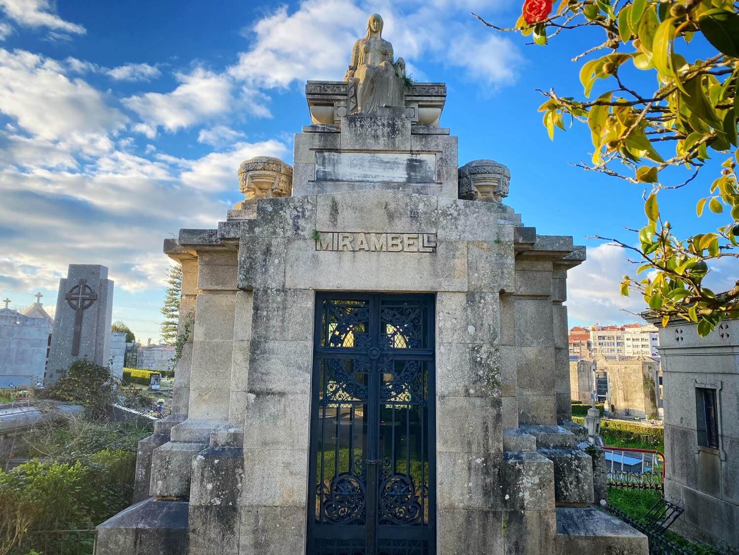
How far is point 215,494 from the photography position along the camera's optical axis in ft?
15.4

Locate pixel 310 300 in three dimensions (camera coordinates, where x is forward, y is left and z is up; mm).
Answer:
(5043, 626, -246)

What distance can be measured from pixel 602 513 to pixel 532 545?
0.95 m

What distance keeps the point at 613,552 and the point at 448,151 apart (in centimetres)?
452

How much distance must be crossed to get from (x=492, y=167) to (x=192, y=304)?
4217 mm

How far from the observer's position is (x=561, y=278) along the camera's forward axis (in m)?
6.11

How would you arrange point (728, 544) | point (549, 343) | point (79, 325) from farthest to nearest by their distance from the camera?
point (79, 325), point (728, 544), point (549, 343)

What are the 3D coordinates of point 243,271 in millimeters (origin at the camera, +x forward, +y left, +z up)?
(5094, 1352, 69)

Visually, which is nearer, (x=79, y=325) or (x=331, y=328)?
(x=331, y=328)

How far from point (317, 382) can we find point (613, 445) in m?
18.1

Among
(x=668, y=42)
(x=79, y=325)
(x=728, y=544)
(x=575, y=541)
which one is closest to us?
(x=668, y=42)

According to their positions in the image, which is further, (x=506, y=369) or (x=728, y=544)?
(x=728, y=544)

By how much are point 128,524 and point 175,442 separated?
856 mm

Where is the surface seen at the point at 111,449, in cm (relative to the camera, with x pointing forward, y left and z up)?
(870, 473, -315)

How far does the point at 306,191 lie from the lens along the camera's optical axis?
5.50 m

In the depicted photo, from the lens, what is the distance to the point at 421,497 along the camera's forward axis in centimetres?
493

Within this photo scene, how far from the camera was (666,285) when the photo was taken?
334 cm

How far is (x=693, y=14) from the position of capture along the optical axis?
1.77 m

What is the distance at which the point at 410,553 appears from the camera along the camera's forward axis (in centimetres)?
480

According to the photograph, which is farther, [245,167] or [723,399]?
[723,399]

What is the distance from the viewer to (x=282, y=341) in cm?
500

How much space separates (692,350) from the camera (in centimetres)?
960

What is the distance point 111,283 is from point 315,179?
13942 millimetres
